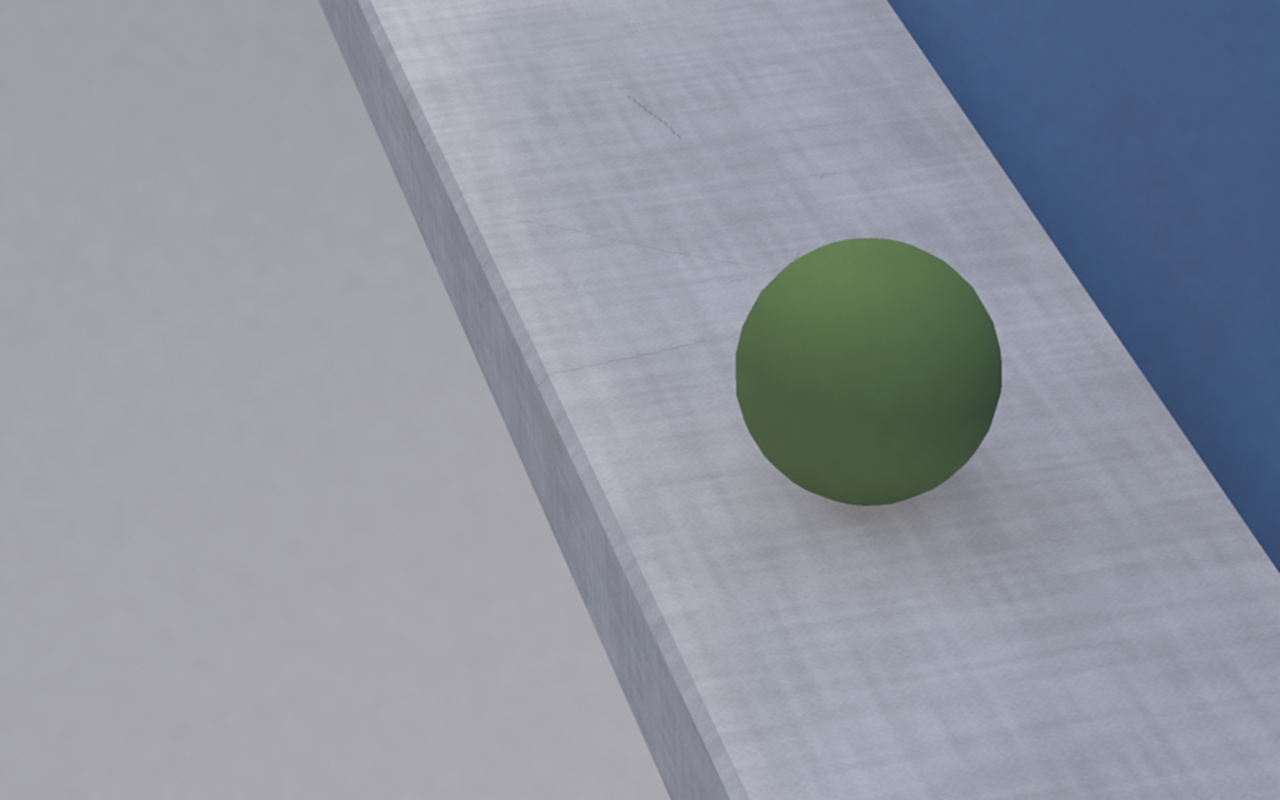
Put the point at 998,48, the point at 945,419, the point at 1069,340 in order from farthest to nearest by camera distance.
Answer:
the point at 998,48, the point at 1069,340, the point at 945,419

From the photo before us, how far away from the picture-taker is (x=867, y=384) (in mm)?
554

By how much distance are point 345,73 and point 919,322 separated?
253.8 cm

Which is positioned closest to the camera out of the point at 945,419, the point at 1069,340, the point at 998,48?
the point at 945,419

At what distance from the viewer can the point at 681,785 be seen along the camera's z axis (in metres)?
0.549

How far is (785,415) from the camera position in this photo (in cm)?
56.0

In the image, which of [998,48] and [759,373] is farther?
[998,48]

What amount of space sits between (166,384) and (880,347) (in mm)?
2070

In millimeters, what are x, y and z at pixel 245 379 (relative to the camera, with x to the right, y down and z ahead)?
(-285, -15, 2592)

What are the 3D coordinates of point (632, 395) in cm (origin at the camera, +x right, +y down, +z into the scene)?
(-0.1, -0.1, 61.5)

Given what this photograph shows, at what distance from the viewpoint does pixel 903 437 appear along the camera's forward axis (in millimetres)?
557

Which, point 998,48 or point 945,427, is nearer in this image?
point 945,427

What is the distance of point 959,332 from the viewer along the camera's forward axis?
0.559 metres

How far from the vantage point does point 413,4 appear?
0.770m

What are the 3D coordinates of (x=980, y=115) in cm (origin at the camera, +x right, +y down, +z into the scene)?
(6.6, -5.5, 69.9)

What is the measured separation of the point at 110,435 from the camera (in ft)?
8.290

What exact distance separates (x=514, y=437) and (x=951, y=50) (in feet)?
0.420

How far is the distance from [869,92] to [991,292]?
0.295ft

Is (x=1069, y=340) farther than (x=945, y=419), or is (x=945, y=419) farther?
(x=1069, y=340)

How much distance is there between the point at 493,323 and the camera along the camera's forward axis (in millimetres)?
661

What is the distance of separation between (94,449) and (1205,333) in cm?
198.9

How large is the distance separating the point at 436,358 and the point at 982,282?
1973mm

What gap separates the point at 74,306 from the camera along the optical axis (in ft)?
8.864
